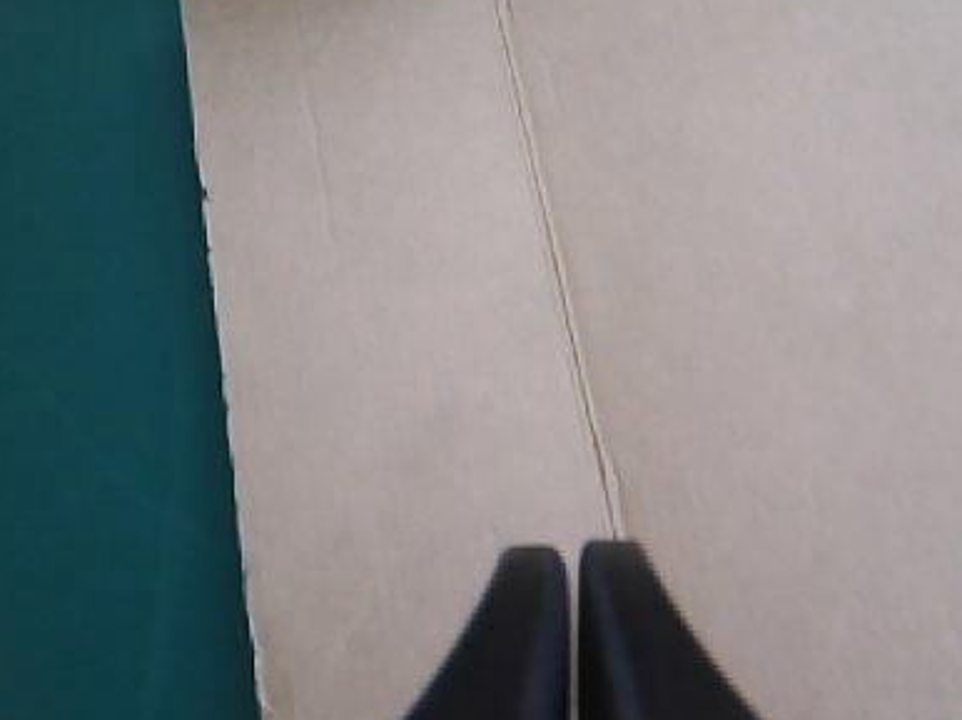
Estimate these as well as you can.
Prompt: Distance the end effector must still advance to draw even with the outermost strip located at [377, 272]? Round it.
Response: About 24 centimeters

Prompt: Is the outermost strip within 5 centimeters of the gripper's line of approach? True or false?
Response: False

